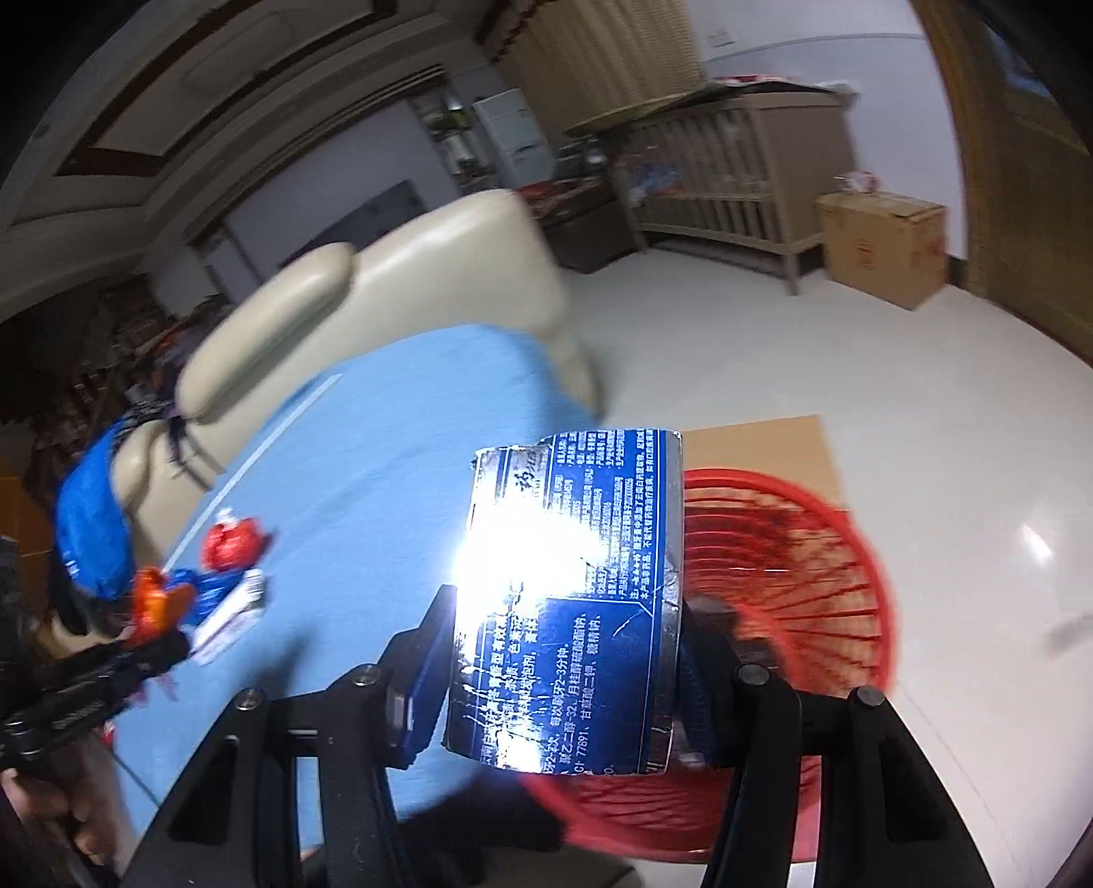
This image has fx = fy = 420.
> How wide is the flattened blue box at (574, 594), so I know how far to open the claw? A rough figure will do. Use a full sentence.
To grasp the flattened blue box at (574, 594), the gripper must open about 5 centimeters.
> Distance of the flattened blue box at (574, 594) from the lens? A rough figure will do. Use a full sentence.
The distance between the lens and the flattened blue box at (574, 594) is 9 centimeters.
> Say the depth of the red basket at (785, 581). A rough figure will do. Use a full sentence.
The red basket at (785, 581) has a depth from the camera of 29 centimeters.
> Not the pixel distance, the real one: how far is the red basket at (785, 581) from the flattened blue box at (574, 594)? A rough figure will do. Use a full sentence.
As the crow flies, the red basket at (785, 581) to the flattened blue box at (574, 594) is 27 centimeters.
